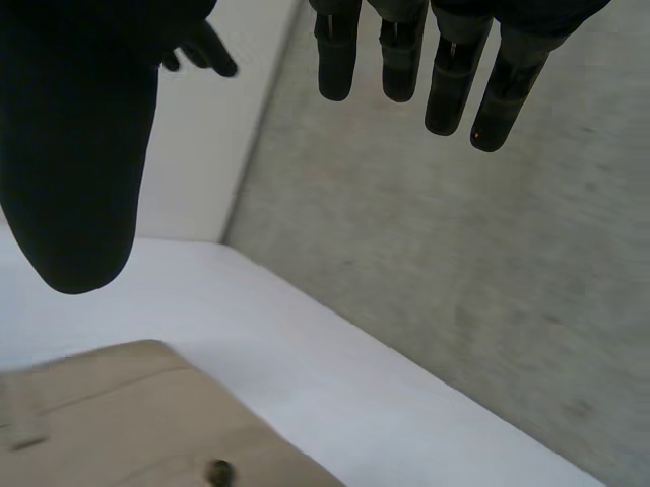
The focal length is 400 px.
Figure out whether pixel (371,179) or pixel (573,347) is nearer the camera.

Pixel (573,347)

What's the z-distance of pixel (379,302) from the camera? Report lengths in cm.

72.3 cm

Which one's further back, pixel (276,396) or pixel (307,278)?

Pixel (307,278)

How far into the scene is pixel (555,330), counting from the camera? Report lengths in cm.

55.3 cm

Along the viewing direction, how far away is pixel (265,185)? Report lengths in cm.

92.6 cm

